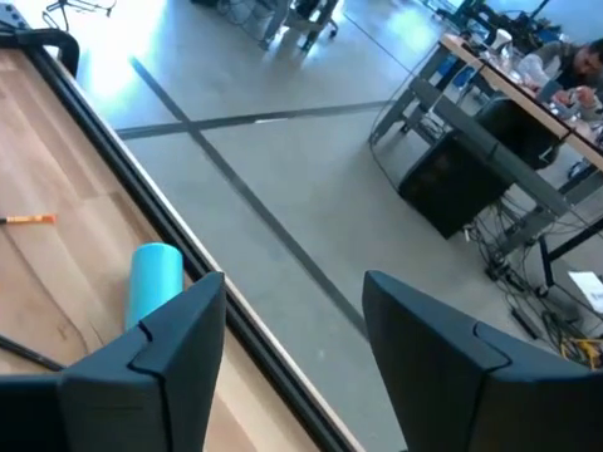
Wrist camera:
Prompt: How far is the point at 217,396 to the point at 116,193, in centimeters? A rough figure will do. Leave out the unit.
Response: 25

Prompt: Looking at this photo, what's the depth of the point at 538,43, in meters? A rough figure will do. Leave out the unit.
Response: 2.75

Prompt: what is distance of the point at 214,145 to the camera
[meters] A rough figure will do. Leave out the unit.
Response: 2.05

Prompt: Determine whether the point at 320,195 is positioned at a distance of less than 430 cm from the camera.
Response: Yes

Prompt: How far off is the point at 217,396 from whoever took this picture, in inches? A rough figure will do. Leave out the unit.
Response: 15

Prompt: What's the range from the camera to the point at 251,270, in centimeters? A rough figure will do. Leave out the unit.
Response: 164

